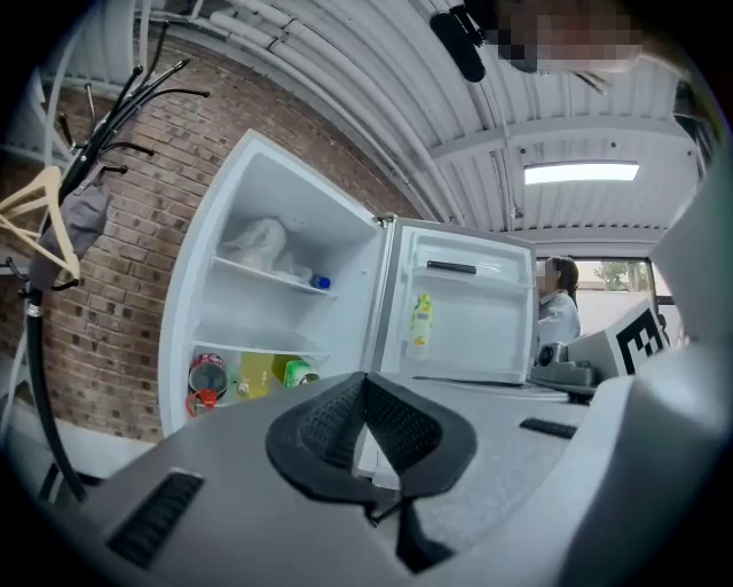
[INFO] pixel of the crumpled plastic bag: x=258, y=243
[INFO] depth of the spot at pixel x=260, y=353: 18.3 in
